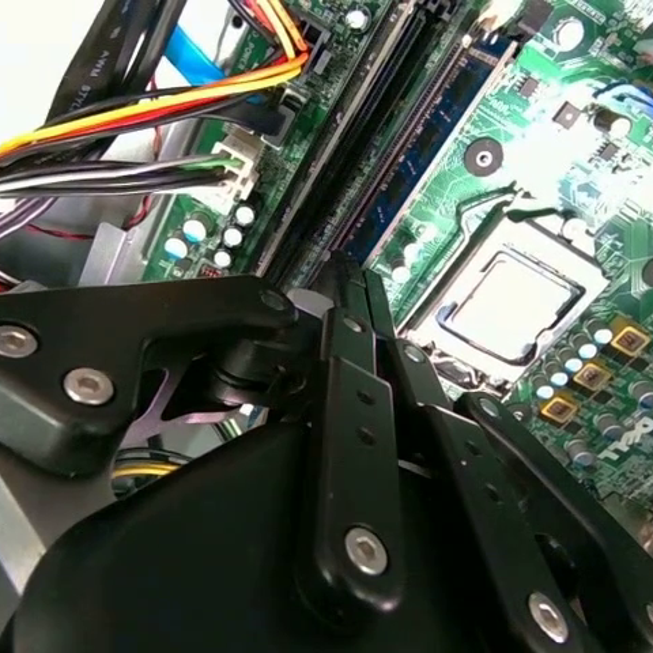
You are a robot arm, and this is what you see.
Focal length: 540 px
width (the processor socket at pixel (x=518, y=285)) (inches):
2.2
